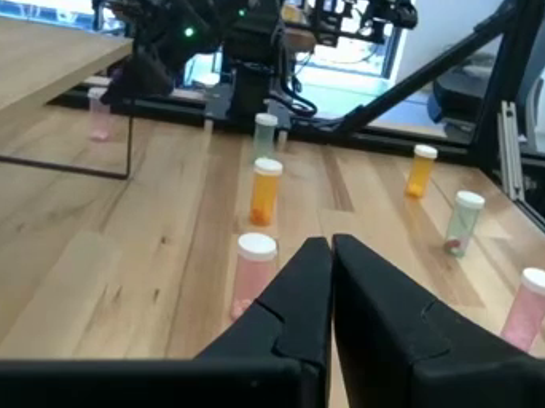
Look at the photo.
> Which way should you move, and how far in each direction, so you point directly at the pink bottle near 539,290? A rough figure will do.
Right 17 cm, then down 15 cm
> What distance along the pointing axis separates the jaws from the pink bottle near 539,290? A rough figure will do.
Around 22 cm
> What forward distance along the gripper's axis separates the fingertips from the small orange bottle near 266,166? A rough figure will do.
Around 36 cm
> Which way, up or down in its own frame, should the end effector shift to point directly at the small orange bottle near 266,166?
Down
